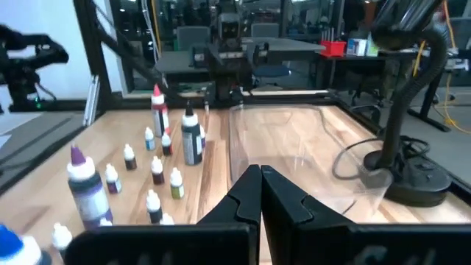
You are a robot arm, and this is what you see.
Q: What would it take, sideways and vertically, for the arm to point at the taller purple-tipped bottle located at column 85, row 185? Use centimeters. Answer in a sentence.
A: Aligning the claw with the taller purple-tipped bottle located at column 85, row 185 in the end effector's frame takes 19.7 cm left and 10.5 cm down.
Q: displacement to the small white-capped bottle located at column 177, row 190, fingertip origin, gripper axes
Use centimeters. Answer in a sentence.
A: Reaching the small white-capped bottle located at column 177, row 190 means the fingers travel 10.7 cm left, 15.8 cm down and 21.9 cm forward.
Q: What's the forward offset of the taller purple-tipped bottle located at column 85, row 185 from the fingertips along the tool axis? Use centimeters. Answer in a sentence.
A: Ignoring sideways offset, the taller purple-tipped bottle located at column 85, row 185 is ahead of the fingertips along the tool axis by 15.0 cm.
